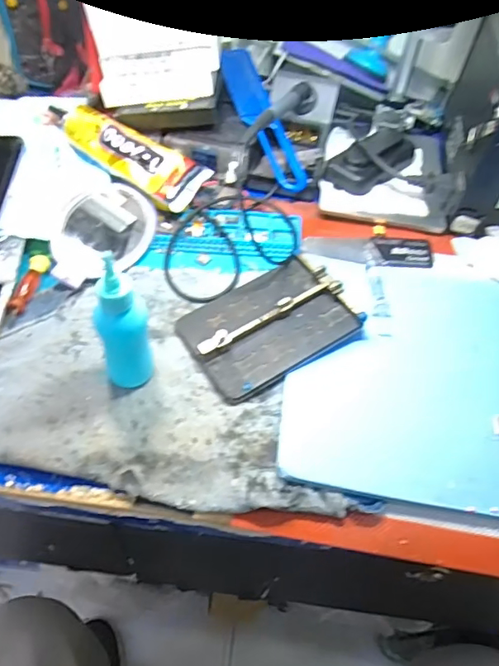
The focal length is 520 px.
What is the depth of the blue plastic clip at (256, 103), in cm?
52.2
